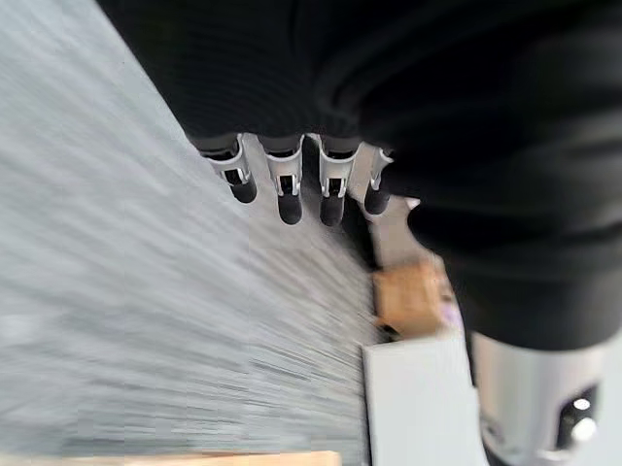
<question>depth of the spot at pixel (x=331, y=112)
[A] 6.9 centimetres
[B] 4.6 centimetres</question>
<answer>[A]</answer>
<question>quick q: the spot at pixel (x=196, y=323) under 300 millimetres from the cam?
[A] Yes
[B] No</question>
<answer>[B]</answer>
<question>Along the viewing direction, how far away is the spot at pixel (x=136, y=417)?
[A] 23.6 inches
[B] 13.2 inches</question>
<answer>[A]</answer>
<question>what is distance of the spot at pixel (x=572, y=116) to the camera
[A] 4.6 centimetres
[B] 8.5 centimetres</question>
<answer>[A]</answer>
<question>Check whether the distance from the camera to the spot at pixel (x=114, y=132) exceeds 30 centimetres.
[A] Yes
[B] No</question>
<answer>[A]</answer>
